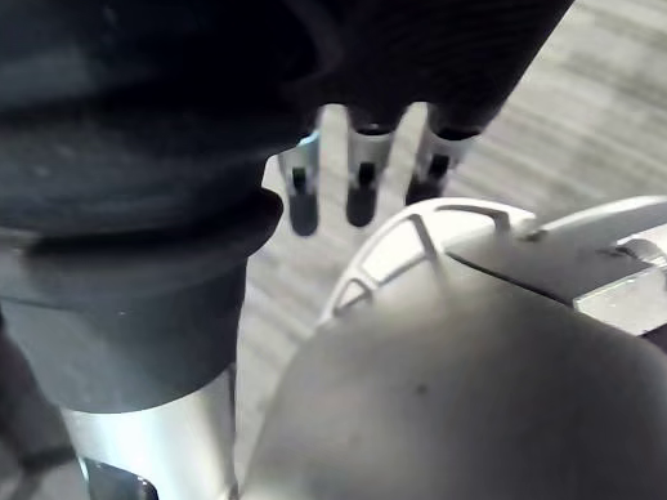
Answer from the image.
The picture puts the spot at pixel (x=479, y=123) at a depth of 10.2 cm.
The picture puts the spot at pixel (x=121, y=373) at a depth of 6.3 cm.
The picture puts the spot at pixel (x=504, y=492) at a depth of 6.5 cm.
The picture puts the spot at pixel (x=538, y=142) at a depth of 63.5 cm.
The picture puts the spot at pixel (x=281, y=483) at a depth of 10.3 cm.
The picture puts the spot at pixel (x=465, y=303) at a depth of 10.3 cm.
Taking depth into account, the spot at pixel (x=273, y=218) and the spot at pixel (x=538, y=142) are 68.2 cm apart.
